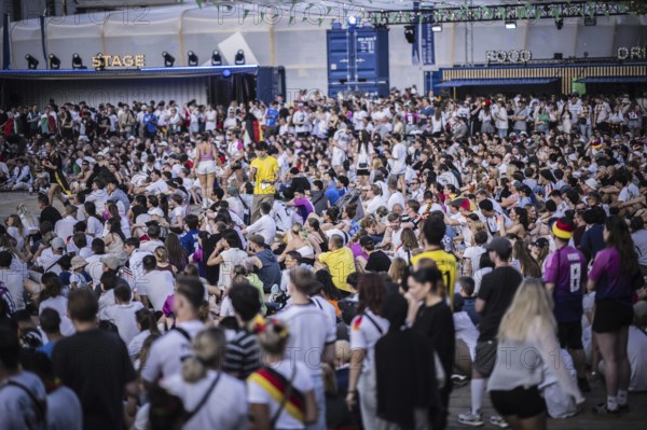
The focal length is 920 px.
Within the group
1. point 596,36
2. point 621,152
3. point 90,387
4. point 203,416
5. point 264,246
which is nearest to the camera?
point 203,416

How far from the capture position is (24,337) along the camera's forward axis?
7.15m

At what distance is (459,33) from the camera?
3531 centimetres

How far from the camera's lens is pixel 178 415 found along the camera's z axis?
479cm

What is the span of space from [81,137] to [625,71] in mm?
17870

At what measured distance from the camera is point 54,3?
42.9 meters

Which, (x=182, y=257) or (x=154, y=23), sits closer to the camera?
(x=182, y=257)

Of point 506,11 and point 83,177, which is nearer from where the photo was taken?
point 83,177

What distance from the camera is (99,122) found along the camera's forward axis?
29.4 m

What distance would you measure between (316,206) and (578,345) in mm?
8527

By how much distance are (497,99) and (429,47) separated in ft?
24.2

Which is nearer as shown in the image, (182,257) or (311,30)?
(182,257)

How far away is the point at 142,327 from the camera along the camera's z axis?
7.61 m

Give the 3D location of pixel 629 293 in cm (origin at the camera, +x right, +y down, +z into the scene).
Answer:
(244, 63, 737)

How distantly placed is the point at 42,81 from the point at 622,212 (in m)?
25.4

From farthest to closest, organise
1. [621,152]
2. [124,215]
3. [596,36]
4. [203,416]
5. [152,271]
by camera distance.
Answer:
1. [596,36]
2. [621,152]
3. [124,215]
4. [152,271]
5. [203,416]

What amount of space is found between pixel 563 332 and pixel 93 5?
39.6 meters

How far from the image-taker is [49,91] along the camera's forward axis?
109 ft

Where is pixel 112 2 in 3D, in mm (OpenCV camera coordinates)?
(-9969, -10045, 43562)

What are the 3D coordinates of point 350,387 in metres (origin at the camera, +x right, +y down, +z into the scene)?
(0.18, 1.14, 6.09)

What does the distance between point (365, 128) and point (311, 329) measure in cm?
2061

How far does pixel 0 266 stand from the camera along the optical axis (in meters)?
9.84

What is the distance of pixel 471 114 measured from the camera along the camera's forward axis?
27016mm
